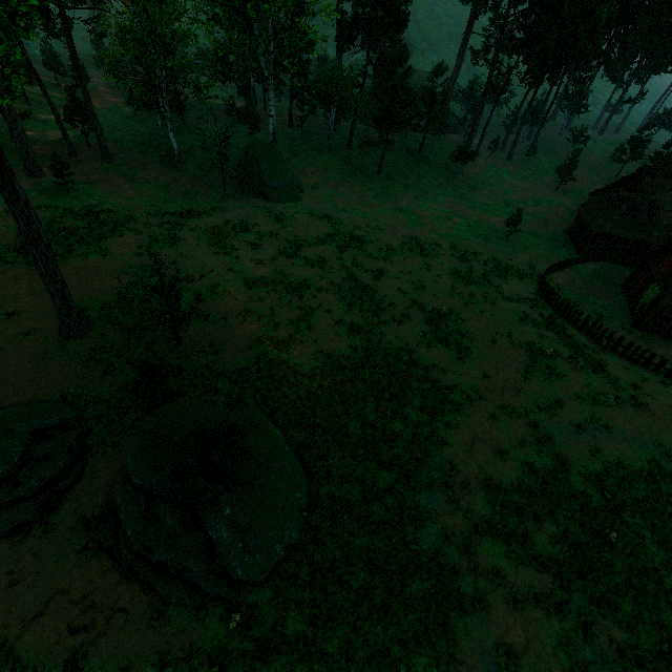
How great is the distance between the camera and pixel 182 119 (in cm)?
5100

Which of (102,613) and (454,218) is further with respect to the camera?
(454,218)

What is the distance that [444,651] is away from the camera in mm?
11430

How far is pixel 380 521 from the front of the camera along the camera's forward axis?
1425cm

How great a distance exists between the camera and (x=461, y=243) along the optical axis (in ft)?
122

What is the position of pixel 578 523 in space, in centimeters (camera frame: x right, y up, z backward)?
(1072, -830, -1488)

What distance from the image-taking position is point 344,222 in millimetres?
37031

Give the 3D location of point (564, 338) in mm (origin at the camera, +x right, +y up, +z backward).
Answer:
(16164, -186, -23781)

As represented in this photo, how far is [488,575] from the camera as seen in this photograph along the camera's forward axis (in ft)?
42.7

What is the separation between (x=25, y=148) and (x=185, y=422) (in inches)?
1447

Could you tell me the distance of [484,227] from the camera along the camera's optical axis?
4094cm

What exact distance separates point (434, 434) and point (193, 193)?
118 ft

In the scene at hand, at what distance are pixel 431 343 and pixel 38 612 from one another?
72.6ft

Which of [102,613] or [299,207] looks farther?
[299,207]

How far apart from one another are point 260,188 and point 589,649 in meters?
42.4

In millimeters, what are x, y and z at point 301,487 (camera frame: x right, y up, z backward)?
(-1458, -6484, -14359)

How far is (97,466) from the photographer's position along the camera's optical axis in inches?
565

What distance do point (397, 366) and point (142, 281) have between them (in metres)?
18.9

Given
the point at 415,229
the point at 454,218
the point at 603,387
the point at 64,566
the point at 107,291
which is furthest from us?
the point at 454,218

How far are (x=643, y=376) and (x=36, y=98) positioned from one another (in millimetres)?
79731

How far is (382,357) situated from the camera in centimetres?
2159

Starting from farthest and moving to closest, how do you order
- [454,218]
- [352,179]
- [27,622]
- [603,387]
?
[352,179], [454,218], [603,387], [27,622]

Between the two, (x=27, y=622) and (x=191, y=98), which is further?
(x=191, y=98)
